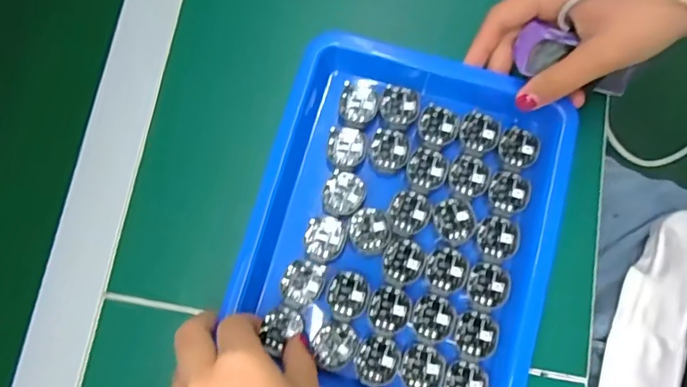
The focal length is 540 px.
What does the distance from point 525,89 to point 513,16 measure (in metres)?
0.043

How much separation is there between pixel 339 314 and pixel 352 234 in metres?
0.048

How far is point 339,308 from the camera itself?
0.318 meters

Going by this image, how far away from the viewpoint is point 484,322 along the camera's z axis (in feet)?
1.041

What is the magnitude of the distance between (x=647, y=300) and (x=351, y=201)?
20.7 centimetres

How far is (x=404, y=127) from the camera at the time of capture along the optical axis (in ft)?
1.122

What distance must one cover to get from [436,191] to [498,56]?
0.310ft

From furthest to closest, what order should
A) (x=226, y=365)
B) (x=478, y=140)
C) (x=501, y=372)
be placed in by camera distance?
(x=478, y=140), (x=501, y=372), (x=226, y=365)

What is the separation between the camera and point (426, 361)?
313 millimetres

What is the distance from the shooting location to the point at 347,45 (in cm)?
33.9

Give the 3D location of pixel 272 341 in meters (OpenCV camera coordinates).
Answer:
(-0.041, 0.086, 0.315)

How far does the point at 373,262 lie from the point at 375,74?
121mm

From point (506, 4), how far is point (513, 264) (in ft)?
0.503

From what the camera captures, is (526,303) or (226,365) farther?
(526,303)

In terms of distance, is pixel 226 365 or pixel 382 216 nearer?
pixel 226 365

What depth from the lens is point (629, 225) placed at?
1.443 feet

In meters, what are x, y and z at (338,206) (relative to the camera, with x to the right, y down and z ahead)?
(-0.003, 0.008, 0.332)

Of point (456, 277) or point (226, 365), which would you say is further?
point (456, 277)

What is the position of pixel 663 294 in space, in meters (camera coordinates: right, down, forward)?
(0.210, 0.066, 0.353)

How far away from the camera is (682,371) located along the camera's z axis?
0.321m

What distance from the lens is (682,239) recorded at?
1.265ft

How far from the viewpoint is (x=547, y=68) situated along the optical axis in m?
0.317

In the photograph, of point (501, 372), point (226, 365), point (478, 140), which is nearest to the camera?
point (226, 365)
